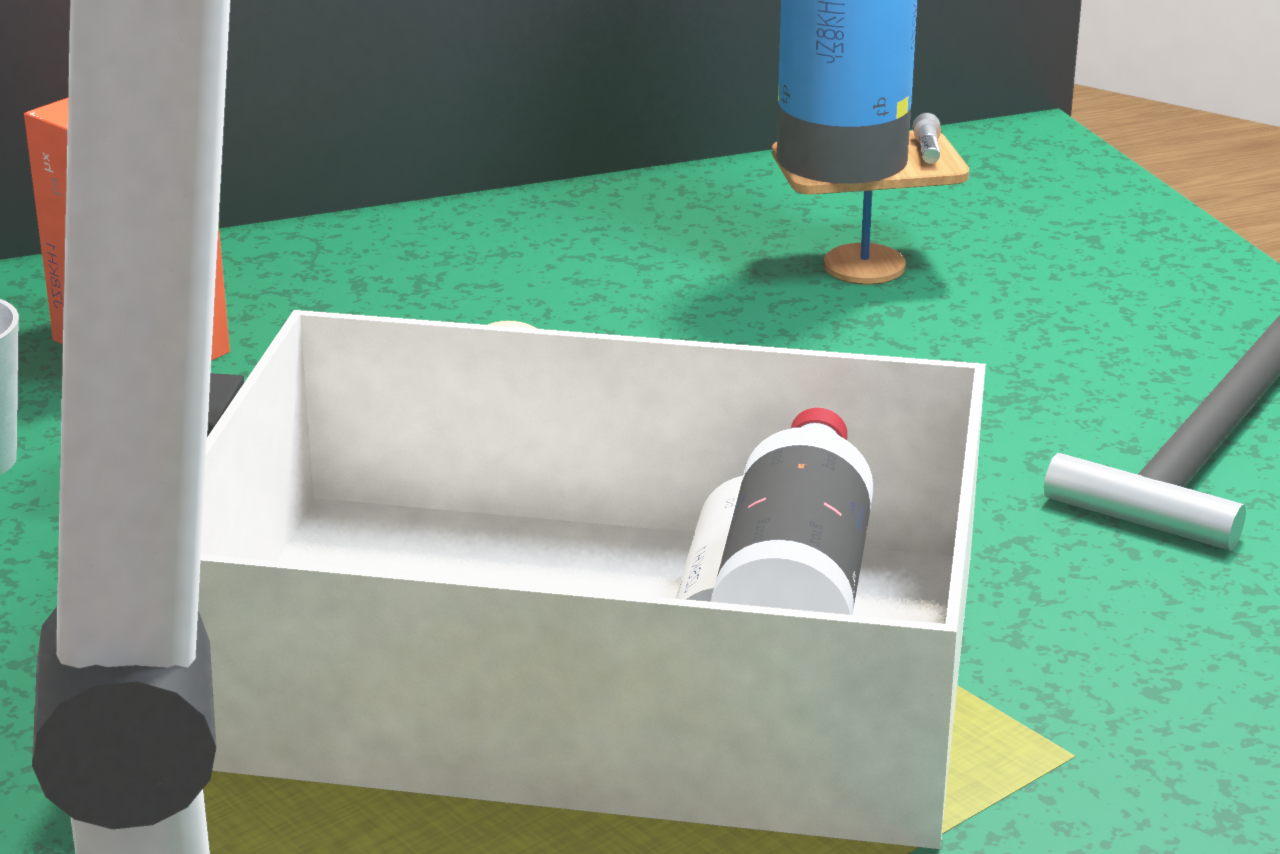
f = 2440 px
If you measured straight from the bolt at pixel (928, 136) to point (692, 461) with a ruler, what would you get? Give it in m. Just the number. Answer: 0.40
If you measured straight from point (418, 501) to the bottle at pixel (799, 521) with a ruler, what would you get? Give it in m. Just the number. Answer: 0.32
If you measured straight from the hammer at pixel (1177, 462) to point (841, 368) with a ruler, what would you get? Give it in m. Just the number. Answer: 0.23
